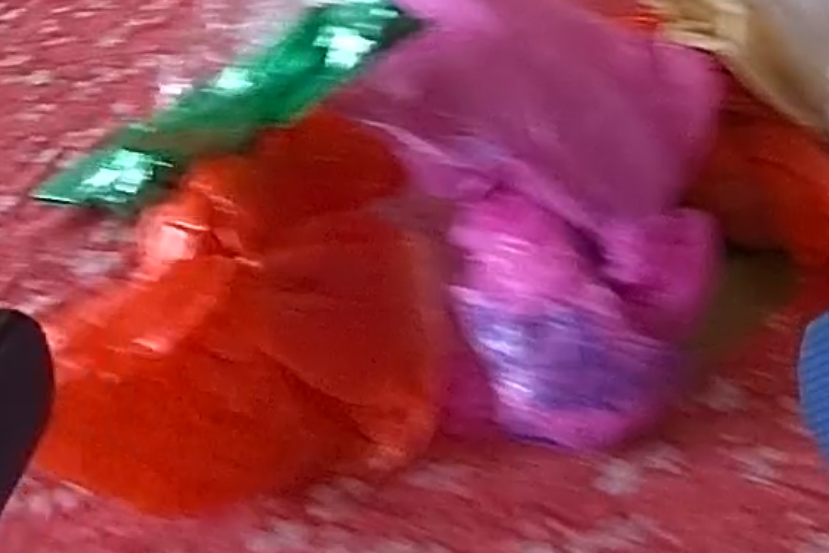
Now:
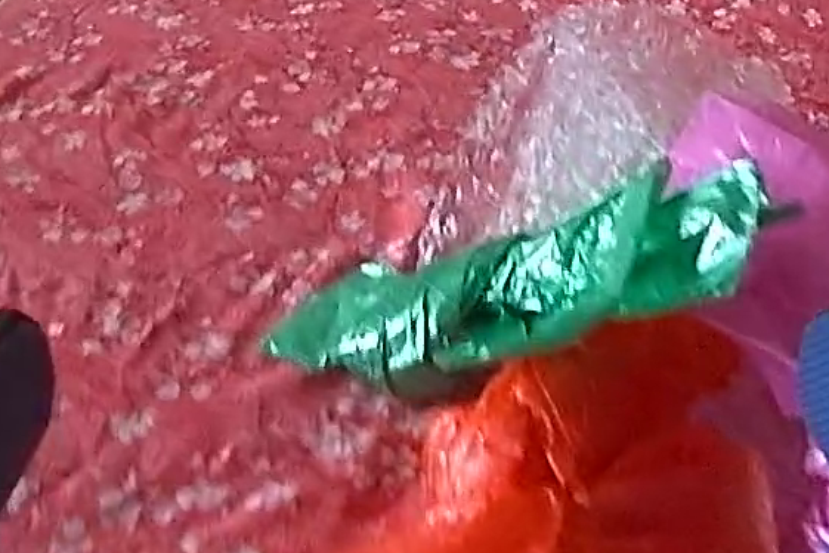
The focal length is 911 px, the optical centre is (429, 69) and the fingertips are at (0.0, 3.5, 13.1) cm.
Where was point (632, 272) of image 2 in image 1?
[285, 83]
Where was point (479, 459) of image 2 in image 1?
[165, 236]
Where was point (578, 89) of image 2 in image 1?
out of view
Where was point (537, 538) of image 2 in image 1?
[204, 288]
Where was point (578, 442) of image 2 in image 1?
[246, 218]
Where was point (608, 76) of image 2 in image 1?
out of view
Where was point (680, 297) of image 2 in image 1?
[317, 95]
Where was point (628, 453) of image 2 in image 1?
[293, 228]
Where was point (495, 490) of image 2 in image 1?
[177, 257]
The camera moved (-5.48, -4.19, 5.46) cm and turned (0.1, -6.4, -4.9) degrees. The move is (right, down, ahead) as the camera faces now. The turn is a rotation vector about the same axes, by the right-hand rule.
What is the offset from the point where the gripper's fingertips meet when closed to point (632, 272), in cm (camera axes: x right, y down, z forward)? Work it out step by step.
Same point in image 1: (285, 83)
Lens distortion: small
With the camera's turn undone = (285, 83) rotated by (-0.1, 6.4, 4.9) degrees = (387, 77)
Parallax in x = 387 - 632 = -245 px
Pixels from centre = 387 - 429 = -42 px
Depth = (focal length * move right - pixels from centre * move ahead) / parallax = (911 * (-5.48) - (-42) * 5.46) / (-245) = (-4992.28 - (-229.32)) / (-245) = -4762.96 / (-245) = 19.4 cm
Right of the camera: about 4.5 cm
Down from the camera: about 4.5 cm
From the fingertips = (right, down, depth) - fingertips = (4.5, 4.5, 19.4) - (0.0, 3.5, 13.1) = (4.5, 1.0, 6.3) cm
Between the fingers? no
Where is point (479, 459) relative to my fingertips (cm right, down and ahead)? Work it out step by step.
Same point in image 1: (165, 236)
Lens distortion: too large to triangulate
Depth by eye: about 17.6 cm
Right of the camera: about 1.0 cm
Down from the camera: about 8.1 cm
From the fingertips = (right, down, depth) - fingertips = (1.0, 8.1, 17.6) - (0.0, 3.5, 13.1) = (1.0, 4.6, 4.5) cm
Between the fingers? no
